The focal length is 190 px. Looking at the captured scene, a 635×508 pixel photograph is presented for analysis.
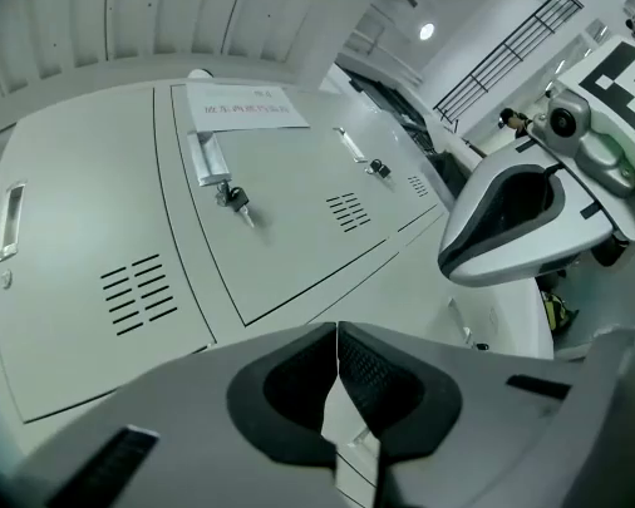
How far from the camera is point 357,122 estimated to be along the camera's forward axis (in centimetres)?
44.3

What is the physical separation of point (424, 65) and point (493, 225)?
7327mm

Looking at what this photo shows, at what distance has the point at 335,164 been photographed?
1.081ft

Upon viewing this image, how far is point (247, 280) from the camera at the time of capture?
0.657ft

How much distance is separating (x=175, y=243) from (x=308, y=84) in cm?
160.6

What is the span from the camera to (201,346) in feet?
0.524

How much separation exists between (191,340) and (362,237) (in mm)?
255

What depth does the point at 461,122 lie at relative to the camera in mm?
3963

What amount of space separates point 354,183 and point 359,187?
0.012 meters

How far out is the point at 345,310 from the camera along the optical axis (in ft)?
0.779

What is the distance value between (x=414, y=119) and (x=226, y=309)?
5.261 meters

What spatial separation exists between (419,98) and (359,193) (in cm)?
635.2

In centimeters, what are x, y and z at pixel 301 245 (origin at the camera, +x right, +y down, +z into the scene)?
(-2.0, -1.1, 24.2)

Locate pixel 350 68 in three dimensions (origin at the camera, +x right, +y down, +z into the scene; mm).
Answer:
(638, -3991, 2946)

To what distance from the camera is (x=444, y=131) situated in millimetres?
1003

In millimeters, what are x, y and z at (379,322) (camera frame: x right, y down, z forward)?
(84, 97, 252)

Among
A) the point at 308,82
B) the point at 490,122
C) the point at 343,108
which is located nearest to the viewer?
the point at 343,108

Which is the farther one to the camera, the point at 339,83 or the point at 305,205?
the point at 339,83

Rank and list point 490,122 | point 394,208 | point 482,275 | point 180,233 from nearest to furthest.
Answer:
point 482,275, point 180,233, point 394,208, point 490,122

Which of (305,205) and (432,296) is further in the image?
(432,296)

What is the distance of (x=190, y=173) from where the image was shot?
0.206 m

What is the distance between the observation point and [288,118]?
32.0 cm
